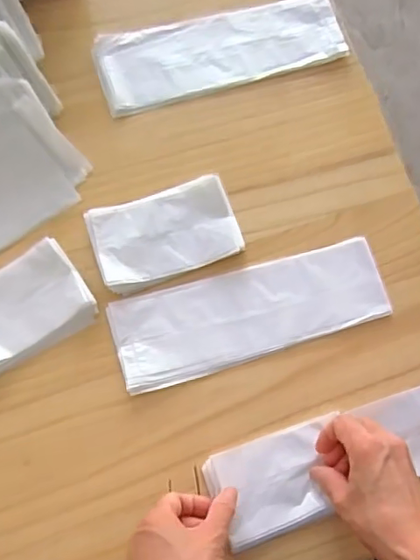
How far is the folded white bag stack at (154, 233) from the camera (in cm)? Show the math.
Edges: (95, 258), (235, 216)
Actual span ~ 13.6 cm
Apparent span = sqrt((235 - 95)**2 + (258 - 216)**2) = 146 px
Focal length ~ 550 px
Distance from the camera = focal length * actual span / apparent span = 550 * 13.6 / 146 = 51.2 cm
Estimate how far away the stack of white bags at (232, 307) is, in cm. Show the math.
Edges: (117, 350), (383, 280)
Actual span ~ 25.2 cm
Apparent span = sqrt((383 - 117)**2 + (350 - 280)**2) = 275 px
Distance from the camera = focal length * actual span / apparent span = 550 * 25.2 / 275 = 50.4 cm
